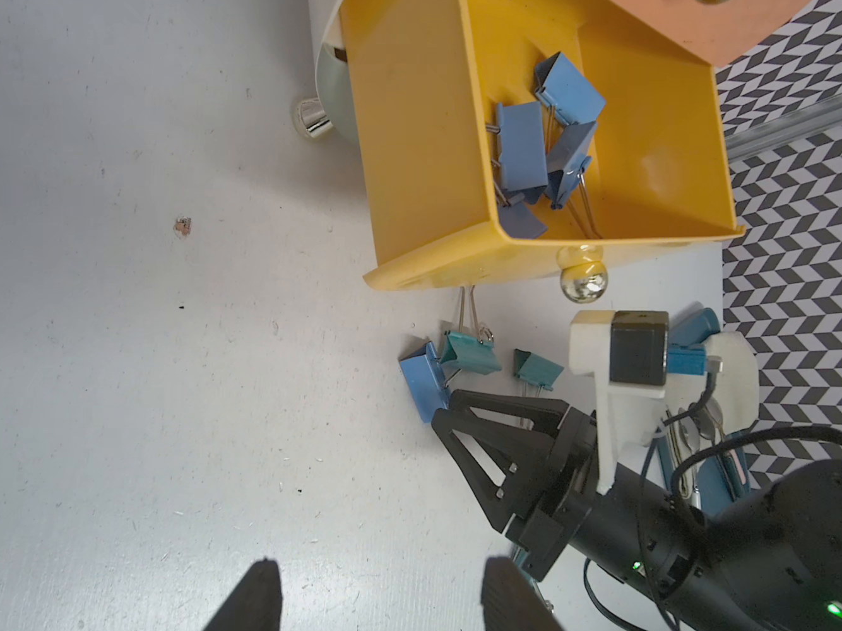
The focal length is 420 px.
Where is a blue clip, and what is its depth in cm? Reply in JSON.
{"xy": [567, 92], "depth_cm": 27.1}
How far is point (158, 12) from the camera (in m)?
0.252
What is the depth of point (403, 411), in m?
0.325
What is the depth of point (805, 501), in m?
0.174
